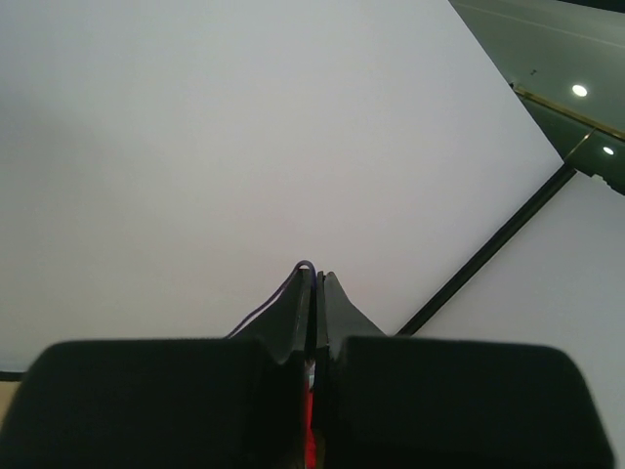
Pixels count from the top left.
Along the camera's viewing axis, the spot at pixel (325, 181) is 72 centimeters out.
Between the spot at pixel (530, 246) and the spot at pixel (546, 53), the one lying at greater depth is the spot at pixel (546, 53).
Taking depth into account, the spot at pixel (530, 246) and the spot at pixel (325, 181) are 63 centimeters apart.
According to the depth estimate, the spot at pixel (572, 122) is 298 centimeters from the camera.
